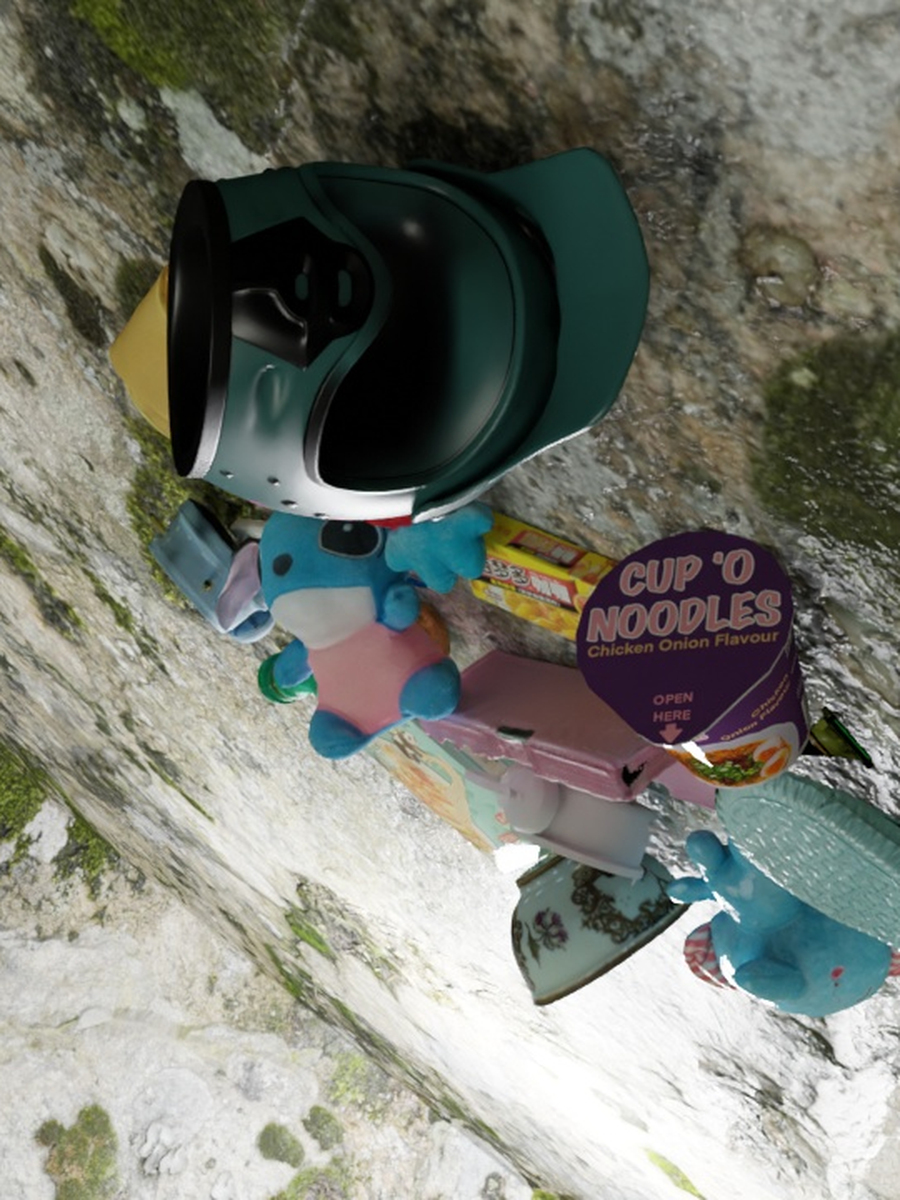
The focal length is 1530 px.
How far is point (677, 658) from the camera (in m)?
0.81
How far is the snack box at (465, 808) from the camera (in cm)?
130.9
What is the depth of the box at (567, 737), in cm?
107.5
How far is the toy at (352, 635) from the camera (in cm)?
109.9
